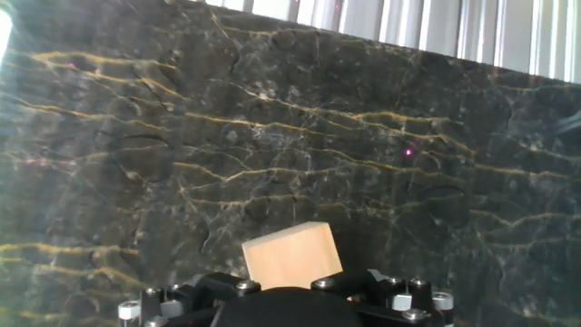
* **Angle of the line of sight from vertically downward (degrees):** 13
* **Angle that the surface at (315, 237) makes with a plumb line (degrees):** 84
